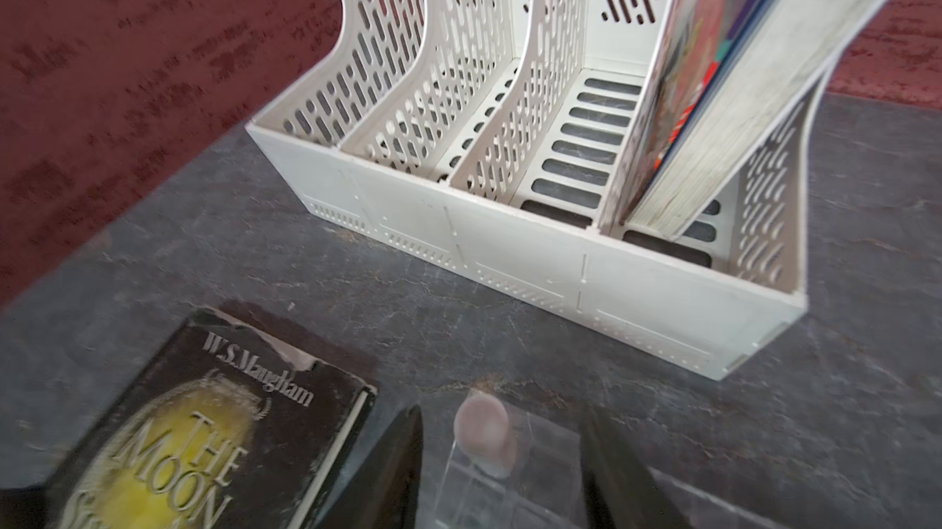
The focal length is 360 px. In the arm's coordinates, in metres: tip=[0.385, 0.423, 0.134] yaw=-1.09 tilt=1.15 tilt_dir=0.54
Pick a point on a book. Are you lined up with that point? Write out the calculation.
Book: pixel (203, 465)
Going straight down, the gripper lands at: (507, 445)
Error right in the image: about -0.173 m
Error up in the image: about 0.006 m (measured in the arm's xy plane; from this camera angle, the point appears below the landing spot)
Image right, in the arm's axes = (cos(yaw), sin(yaw)) = (cos(-1.09), sin(-1.09)) = (0.462, -0.887)
Image up, in the arm's axes = (-sin(yaw), cos(yaw)) = (0.887, 0.462)
Move = error right * image right + error up * image up = -0.173 * (0.462, -0.887) + 0.006 * (0.887, 0.462) = (-0.075, 0.156) m
Target = tip + move = (0.385, 0.423) + (-0.075, 0.156) = (0.310, 0.579) m
Length of the move = sqrt((-0.075)^2 + 0.156^2) = 0.173 m
Lined up (within 0.02 m)? 0.173 >= 0.02, so no
